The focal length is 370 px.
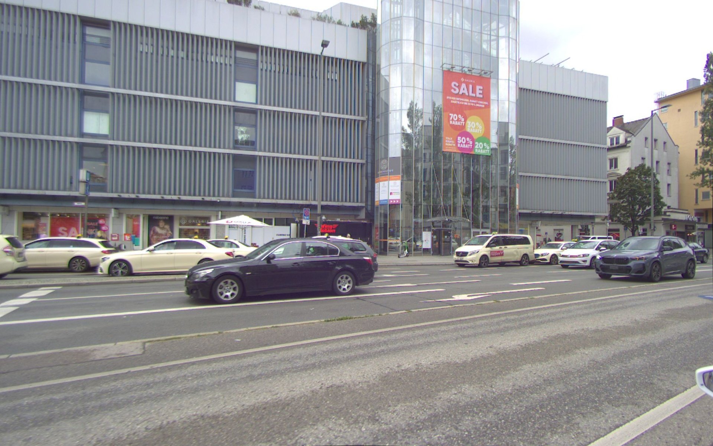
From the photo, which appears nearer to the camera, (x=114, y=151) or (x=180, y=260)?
(x=180, y=260)

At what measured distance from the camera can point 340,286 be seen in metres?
10.1

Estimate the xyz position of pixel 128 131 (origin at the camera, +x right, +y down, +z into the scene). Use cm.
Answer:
(-1868, -735, 2958)

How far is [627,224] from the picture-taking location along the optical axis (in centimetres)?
5320

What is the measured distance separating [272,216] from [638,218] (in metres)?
47.5

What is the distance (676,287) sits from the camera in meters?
9.34

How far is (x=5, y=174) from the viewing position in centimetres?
2656

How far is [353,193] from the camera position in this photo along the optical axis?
34695 millimetres

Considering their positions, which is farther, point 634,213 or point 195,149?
point 634,213

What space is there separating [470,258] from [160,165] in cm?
2493

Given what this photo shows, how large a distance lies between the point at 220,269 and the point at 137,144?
2709 centimetres

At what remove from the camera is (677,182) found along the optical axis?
61127 millimetres

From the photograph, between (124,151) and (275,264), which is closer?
(275,264)

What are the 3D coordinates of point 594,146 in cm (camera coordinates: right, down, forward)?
(2835, -921, 4406)

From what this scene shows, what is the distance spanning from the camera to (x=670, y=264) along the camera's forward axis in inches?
539

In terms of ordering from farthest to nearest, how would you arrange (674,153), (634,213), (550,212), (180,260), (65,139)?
(674,153), (634,213), (550,212), (65,139), (180,260)

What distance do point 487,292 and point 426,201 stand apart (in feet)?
73.5

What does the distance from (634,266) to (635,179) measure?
144 ft

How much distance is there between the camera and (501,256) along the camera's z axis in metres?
21.3

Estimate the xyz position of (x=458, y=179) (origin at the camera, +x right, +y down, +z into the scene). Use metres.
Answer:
(8.66, -3.90, 32.04)

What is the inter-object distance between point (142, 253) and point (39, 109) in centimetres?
2303

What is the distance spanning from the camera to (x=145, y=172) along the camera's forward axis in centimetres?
2960

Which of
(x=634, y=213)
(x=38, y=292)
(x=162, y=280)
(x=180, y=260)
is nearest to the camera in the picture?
(x=38, y=292)
